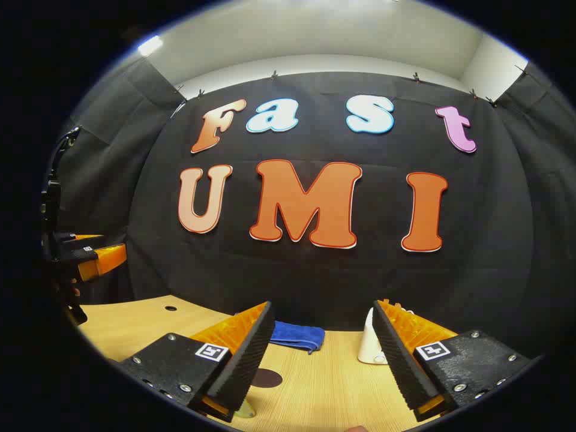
Would you say the spot at pixel <191, 204> lies more than 170 cm from where the camera is? no
I'd like the distance from the camera to the spot at pixel <375, 166>. I need it in cm. Digits only. 57.3
What is the depth value of the spot at pixel <384, 179>, in cm? Digits only. 55.7
